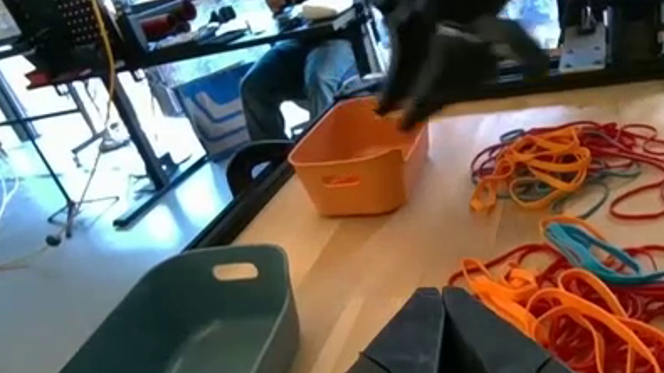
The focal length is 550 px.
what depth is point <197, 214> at 2.61 meters
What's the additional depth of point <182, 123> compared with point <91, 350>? 3.24 meters
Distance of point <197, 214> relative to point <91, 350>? 2.34 meters
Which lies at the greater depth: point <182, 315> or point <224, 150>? Point <224, 150>
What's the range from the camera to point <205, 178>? 3.00 meters
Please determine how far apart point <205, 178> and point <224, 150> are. 0.19 meters
